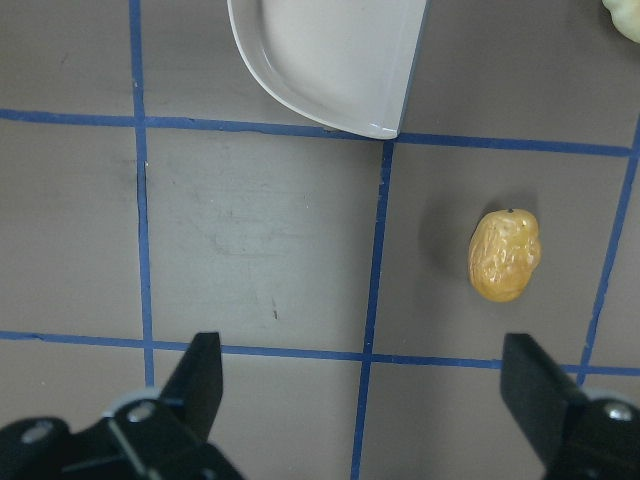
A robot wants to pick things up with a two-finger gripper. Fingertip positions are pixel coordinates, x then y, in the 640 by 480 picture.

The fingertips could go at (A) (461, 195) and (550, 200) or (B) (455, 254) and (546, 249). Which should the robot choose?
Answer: B

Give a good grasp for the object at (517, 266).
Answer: [[457, 249], [544, 253]]

